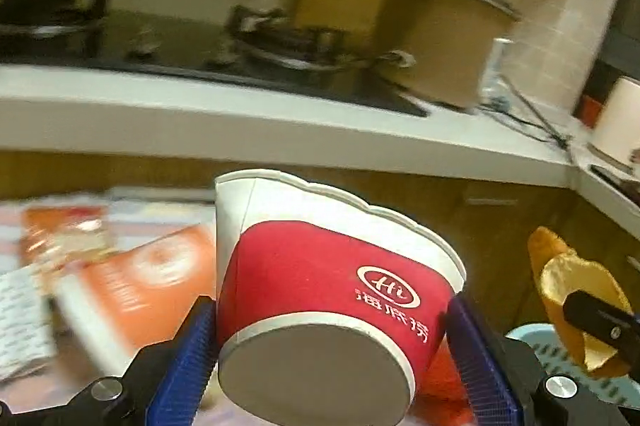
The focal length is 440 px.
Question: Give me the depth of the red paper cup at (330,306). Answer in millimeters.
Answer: 95 mm.

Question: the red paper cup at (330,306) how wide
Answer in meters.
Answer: 0.063 m.

